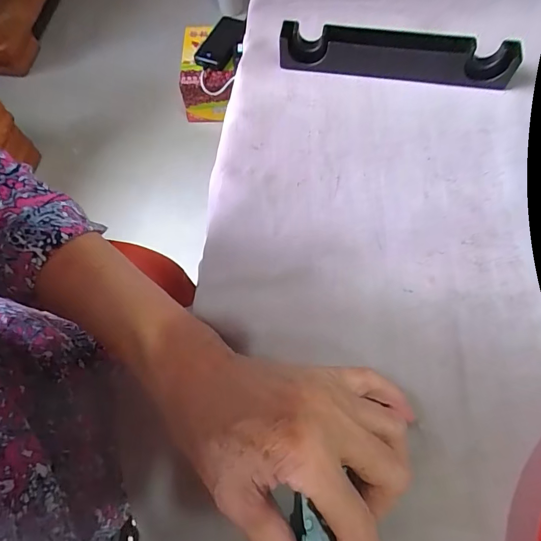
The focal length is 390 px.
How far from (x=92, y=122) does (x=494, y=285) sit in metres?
1.19

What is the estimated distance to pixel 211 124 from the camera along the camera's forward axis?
103.4cm

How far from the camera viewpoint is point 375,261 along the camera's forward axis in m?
0.28

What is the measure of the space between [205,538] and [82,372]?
0.531 ft

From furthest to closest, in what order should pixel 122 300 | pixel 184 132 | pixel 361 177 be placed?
pixel 184 132
pixel 361 177
pixel 122 300

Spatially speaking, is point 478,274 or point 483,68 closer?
point 478,274

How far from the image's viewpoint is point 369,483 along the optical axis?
19.4 centimetres

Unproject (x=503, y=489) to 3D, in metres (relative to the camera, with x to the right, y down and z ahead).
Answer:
(0.130, 0.123, 0.219)

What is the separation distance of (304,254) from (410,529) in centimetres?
17.4

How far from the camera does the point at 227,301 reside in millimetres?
265

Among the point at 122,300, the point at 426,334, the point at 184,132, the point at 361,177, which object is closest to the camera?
the point at 122,300

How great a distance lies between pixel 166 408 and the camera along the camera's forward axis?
19.9 cm

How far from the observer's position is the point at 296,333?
0.26 metres

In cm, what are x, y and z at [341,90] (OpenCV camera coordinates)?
(6.3, -15.9, 34.6)

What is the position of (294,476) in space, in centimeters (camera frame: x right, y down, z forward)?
(1.1, 9.2, 17.5)

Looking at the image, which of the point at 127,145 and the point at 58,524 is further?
the point at 127,145

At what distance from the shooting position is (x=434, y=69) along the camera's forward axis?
337mm

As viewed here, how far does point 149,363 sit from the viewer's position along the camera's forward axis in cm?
20.8

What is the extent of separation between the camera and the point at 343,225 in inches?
11.46

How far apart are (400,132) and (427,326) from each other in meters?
0.16

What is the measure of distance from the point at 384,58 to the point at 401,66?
0.02 metres

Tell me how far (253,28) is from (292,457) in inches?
14.98

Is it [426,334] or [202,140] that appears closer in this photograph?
[426,334]
